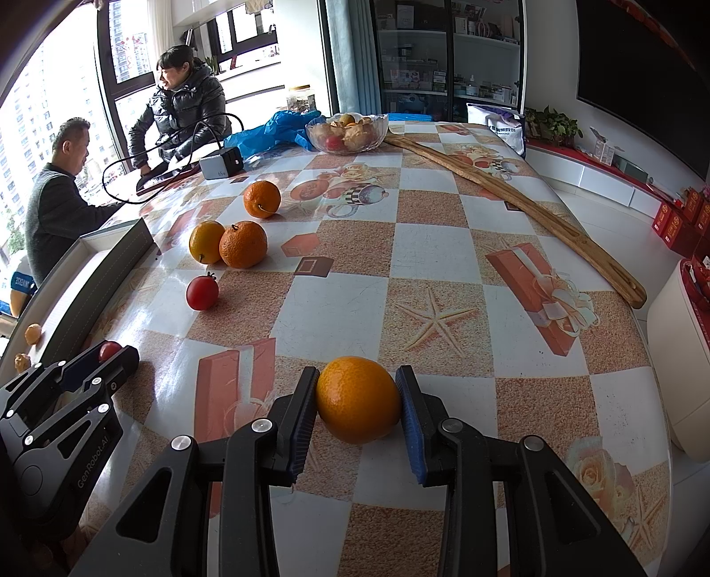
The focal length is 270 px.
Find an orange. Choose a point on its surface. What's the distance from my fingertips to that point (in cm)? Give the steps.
Where the fingertips would meet: at (360, 378), depth ~ 12.9 cm
Orange: at (358, 401), depth ~ 9.2 cm
Forward = object depth - fingertip depth = 9.2 - 12.9 = -3.7 cm
Right of the fingertips ~ -0.1 cm
Down from the fingertips ~ -0.2 cm
Straight-line distance = sqrt(forward**2 + right**2 + down**2) = sqrt((-3.7)**2 + (-0.1)**2 + (-0.2)**2) = 3.7 cm
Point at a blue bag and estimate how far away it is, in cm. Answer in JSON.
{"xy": [284, 127], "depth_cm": 38.7}
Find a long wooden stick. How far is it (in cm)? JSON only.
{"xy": [575, 239], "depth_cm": 17.1}
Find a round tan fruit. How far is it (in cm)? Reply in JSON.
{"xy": [205, 237], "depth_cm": 18.5}
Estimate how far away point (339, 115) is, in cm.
37.6
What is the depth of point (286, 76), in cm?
110.1
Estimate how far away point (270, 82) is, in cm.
119.6
